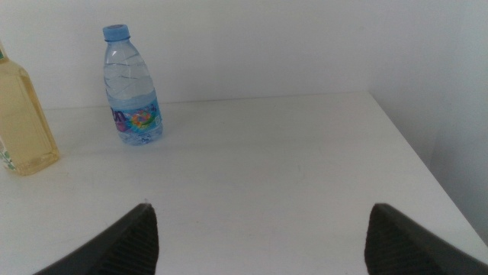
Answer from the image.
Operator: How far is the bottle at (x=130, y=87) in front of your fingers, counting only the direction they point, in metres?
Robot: 0.368 m
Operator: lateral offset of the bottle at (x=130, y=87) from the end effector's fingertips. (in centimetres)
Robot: left 16.4 cm
